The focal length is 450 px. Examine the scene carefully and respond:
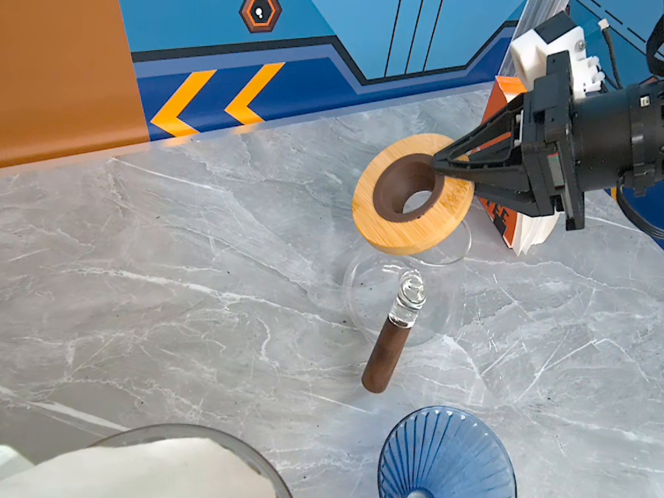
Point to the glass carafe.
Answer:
(435, 317)

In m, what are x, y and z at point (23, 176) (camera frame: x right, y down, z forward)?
(-0.284, -0.059, 0.492)

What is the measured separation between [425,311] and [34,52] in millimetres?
418

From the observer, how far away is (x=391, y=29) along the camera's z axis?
0.629 metres

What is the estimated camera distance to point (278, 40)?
22.31 inches

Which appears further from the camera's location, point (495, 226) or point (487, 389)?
point (495, 226)

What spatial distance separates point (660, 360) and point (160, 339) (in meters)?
0.513

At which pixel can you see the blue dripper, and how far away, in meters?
(446, 487), 0.319 meters

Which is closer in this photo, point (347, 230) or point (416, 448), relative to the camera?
point (416, 448)

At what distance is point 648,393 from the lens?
0.414 meters

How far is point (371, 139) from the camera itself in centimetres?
60.9

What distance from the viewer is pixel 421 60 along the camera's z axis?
69.0 centimetres

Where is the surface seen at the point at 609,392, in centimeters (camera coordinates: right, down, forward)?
(28.8, 13.8, 41.1)

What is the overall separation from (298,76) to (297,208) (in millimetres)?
189

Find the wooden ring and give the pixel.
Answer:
[393,234]

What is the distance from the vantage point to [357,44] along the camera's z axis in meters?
0.621

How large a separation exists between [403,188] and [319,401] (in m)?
0.182

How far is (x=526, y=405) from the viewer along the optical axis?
393mm

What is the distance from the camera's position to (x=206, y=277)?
444 mm

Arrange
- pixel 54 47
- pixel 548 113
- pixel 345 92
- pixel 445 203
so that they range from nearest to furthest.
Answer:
1. pixel 548 113
2. pixel 445 203
3. pixel 54 47
4. pixel 345 92
